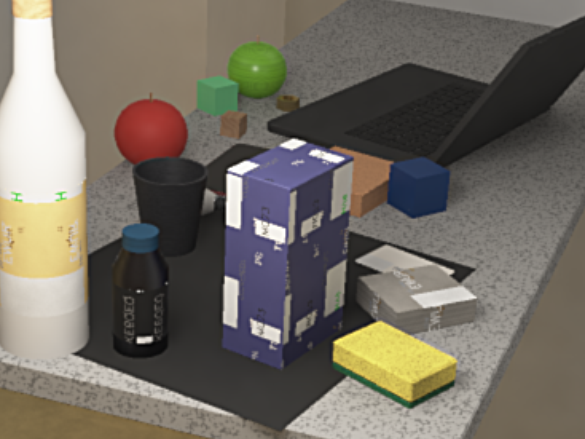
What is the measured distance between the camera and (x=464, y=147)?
1.64m

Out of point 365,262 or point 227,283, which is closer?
point 227,283

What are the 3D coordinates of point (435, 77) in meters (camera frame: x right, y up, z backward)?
(0.194, 0.192, -1.906)

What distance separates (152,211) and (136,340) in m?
0.20

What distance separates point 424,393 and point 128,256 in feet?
0.88

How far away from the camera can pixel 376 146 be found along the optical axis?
1.66m

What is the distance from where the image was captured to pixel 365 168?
5.094ft

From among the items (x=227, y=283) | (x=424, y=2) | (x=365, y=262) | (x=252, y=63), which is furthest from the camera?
(x=424, y=2)

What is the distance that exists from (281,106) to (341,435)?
2.452 feet

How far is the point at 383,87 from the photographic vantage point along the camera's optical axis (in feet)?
6.09

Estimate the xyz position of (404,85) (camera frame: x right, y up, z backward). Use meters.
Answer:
(0.148, 0.177, -1.867)

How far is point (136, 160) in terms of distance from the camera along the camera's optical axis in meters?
1.56

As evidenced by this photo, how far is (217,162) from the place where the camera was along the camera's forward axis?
1.59 meters

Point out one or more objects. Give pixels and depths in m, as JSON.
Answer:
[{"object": "laptop", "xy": [439, 99], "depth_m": 1.822}, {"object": "box", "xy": [416, 299], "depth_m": 1.268}, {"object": "bottle", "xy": [39, 197], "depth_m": 1.134}]

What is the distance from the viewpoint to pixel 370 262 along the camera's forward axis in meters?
1.39

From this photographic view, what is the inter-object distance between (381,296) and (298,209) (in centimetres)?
16.6

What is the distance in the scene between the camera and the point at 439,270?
4.348ft
